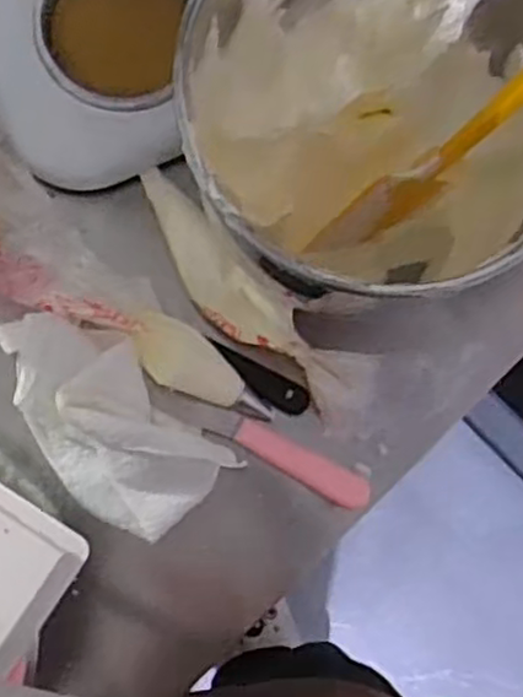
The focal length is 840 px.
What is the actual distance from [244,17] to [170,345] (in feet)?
0.728

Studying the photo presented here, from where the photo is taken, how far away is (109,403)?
598mm

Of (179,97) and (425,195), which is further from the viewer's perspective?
(425,195)

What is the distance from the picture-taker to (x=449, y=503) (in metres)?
1.308

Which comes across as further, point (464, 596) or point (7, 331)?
point (464, 596)

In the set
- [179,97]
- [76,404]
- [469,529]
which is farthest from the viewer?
[469,529]

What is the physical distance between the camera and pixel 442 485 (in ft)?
4.263

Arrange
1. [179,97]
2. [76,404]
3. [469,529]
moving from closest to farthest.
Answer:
[179,97]
[76,404]
[469,529]

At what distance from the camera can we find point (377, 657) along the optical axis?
1.295 metres

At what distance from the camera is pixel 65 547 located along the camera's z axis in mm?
480

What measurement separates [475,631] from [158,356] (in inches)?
38.35

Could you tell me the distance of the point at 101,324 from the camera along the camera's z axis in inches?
23.73

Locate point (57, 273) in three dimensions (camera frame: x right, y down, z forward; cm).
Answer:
(-14.5, -5.3, 59.9)

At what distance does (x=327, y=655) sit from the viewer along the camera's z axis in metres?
1.150

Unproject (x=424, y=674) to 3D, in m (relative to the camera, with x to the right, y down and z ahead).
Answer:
(0.258, 0.517, 1.295)

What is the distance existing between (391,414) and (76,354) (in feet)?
0.749

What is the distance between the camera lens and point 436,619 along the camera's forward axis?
4.286 feet

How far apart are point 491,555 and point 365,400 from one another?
33.22 inches

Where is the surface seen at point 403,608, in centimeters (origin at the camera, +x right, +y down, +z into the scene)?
(22.5, 41.1, 130.1)

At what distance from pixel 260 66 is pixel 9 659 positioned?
40.1cm

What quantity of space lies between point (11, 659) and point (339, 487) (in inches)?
10.10

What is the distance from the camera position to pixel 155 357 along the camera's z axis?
0.607 m

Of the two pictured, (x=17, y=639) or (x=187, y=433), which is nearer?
(x=17, y=639)
